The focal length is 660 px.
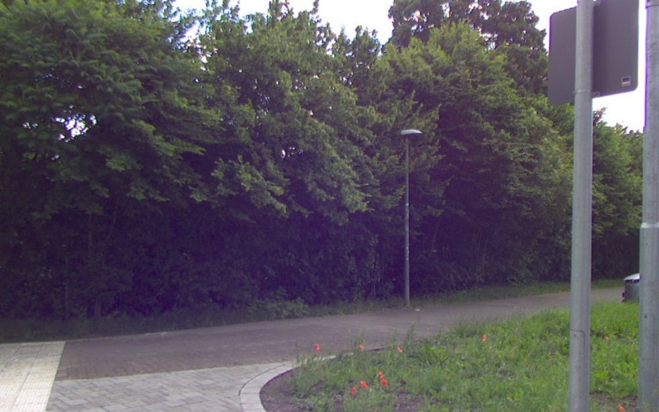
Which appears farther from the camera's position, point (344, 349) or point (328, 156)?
point (328, 156)

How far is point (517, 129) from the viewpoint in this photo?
18.9 m

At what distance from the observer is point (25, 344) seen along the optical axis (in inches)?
362

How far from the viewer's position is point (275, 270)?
14.1 m

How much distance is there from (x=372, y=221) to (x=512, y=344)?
8.06 metres

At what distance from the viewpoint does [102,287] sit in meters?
12.0

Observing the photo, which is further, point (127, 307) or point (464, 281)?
point (464, 281)

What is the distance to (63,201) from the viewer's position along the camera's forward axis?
1020 centimetres

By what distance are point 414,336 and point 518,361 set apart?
6.00 feet

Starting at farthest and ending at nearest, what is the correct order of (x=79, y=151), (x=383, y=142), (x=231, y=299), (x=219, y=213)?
(x=383, y=142)
(x=231, y=299)
(x=219, y=213)
(x=79, y=151)

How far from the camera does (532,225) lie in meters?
23.7

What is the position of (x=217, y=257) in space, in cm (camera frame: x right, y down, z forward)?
(-223, 98, 1315)

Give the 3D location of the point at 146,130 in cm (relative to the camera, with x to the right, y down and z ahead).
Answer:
(-300, -119, 1090)

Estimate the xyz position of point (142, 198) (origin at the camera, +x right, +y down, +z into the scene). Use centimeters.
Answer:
(-306, -12, 1077)

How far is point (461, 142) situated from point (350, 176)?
4369 millimetres

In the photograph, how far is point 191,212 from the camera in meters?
12.7

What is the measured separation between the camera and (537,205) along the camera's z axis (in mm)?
23582

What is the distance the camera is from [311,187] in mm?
12049

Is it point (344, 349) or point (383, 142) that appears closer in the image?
point (344, 349)

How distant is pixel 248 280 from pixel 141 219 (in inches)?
99.6

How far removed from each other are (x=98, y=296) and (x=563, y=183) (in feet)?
51.5

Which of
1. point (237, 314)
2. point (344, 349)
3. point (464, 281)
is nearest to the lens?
point (344, 349)

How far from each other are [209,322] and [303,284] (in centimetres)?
435
